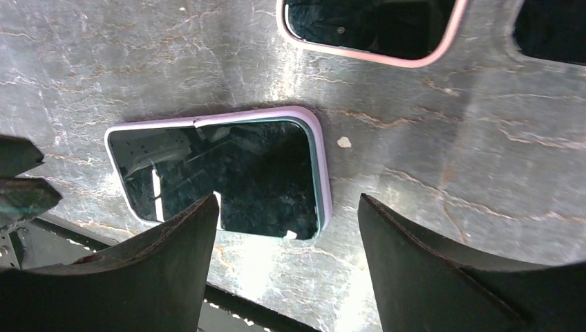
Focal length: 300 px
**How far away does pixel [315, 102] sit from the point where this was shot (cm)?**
15.7 cm

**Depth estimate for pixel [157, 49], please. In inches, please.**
6.8 in

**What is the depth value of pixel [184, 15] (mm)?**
160 mm

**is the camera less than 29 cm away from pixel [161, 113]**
yes

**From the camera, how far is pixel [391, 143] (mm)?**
153 mm

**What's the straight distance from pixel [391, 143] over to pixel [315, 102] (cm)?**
4.5 cm

